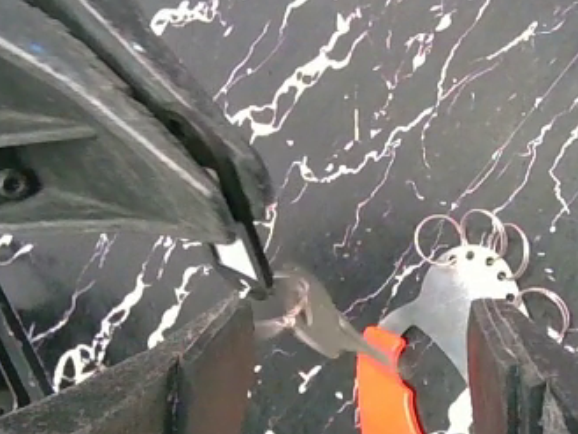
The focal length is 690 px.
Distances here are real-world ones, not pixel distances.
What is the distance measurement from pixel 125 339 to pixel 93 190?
0.260 meters

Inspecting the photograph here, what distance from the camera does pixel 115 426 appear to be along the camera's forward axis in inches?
3.18

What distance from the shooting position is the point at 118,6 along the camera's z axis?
0.498 feet

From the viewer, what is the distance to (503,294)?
278 millimetres

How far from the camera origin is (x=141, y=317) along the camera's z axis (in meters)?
0.407

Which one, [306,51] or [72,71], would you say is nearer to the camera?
[72,71]

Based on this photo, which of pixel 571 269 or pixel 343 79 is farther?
pixel 343 79

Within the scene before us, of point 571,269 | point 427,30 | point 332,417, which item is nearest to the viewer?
point 571,269

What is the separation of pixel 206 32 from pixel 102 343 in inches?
7.75

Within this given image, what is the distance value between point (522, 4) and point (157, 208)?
0.761 feet

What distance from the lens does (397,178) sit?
32.7 centimetres

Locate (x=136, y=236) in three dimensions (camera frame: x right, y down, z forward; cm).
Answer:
(-8.9, 1.2, 43.0)

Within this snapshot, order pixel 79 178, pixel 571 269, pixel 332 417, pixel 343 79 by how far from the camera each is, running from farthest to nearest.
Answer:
pixel 343 79
pixel 332 417
pixel 571 269
pixel 79 178

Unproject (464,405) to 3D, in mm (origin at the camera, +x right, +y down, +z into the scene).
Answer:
(72, 78, 277)

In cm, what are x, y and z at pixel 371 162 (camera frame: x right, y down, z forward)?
(4.1, -2.7, 33.9)

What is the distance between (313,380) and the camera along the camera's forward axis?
32.5 cm

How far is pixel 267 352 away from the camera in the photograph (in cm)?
34.6

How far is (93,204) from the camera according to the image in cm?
16.9

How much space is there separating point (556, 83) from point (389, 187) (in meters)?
0.090

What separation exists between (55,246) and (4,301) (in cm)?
5.6

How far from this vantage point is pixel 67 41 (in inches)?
5.69

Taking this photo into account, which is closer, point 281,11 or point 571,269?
point 571,269

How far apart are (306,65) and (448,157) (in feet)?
0.357
